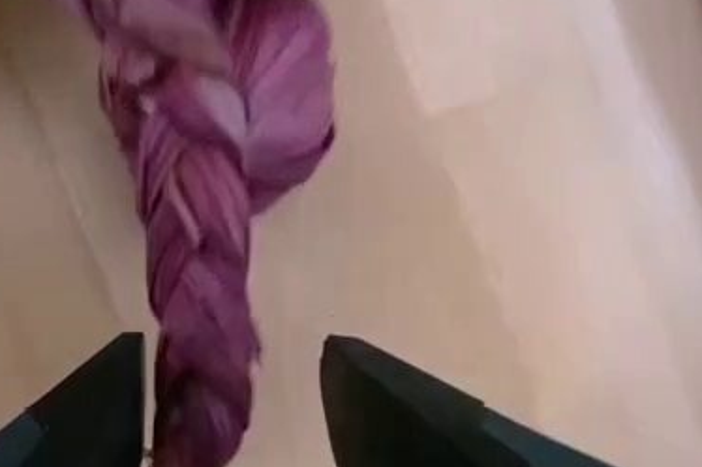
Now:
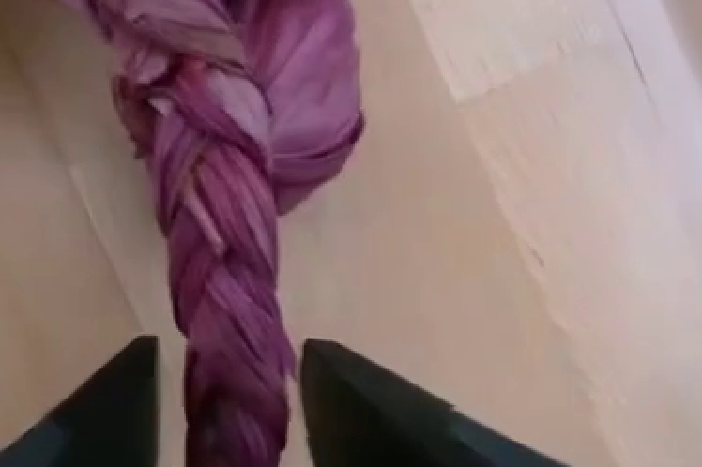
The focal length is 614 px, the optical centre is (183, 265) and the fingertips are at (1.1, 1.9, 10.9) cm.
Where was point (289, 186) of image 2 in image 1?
[264, 187]
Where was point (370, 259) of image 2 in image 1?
[338, 260]
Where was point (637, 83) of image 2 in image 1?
[595, 104]
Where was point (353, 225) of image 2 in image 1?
[325, 229]
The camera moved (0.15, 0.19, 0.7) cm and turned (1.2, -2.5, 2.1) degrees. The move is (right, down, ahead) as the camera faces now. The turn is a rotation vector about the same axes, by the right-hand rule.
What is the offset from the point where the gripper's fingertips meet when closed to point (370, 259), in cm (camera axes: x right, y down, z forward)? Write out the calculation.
In image 1: (338, 260)
Lens distortion: small
Corrected for the turn = (338, 260) rotated by (-1.2, 2.5, -2.1) degrees = (367, 267)
Shift in y = 267 - 259 = 8 px, too small to triangulate
Estimated depth ~ 14.6 cm
Right of the camera = (x - centre x) * depth / focal length = (370 - 183) * 14.6 / 614 = 4.4 cm
Down from the camera = (y - centre y) * depth / focal length = (259 - 265) * 14.6 / 614 = -0.1 cm
From the fingertips = (right, down, depth) - fingertips = (4.4, -0.1, 14.6) - (1.1, 1.9, 10.9) = (3.3, -2.0, 3.7) cm
Between the fingers? no
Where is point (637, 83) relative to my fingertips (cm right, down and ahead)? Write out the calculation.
In image 1: (595, 104)
Lens distortion: small
Corrected for the turn = (595, 104) rotated by (-1.2, 2.5, -2.1) degrees = (626, 97)
Shift in y = 97 - 83 = 14 px
Pixels from centre = 97 - 265 = -168 px
Depth = (focal length * move down - pixels from centre * move ahead) / shift = (614 * 0.19 - (-168) * 0.7) / 14 = (116.66 - (-117.6)) / 14 = 234.26 / 14 = 16.7 cm
Right of the camera ~ 12.5 cm
Down from the camera ~ -5.1 cm
From the fingertips = (right, down, depth) - fingertips = (12.5, -5.1, 16.7) - (1.1, 1.9, 10.9) = (11.4, -7.0, 5.8) cm
Between the fingers? no
